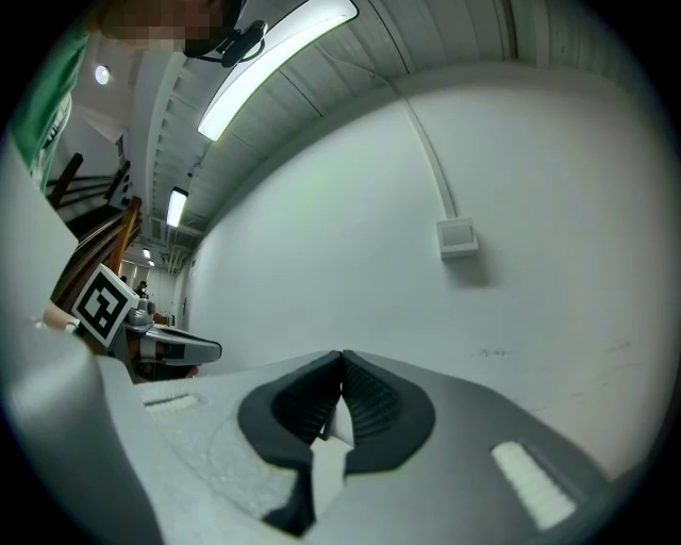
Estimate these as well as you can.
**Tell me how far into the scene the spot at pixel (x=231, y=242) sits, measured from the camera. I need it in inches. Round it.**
Roughly 50 inches.

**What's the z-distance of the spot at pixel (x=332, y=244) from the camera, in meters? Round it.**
0.58 meters.

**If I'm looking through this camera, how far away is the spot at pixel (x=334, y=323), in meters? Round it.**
Around 0.50 meters.

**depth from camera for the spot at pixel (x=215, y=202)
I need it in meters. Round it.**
It's 2.01 meters away.

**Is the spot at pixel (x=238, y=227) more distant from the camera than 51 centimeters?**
yep

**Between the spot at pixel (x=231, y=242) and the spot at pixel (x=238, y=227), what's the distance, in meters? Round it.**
Roughly 0.15 meters.

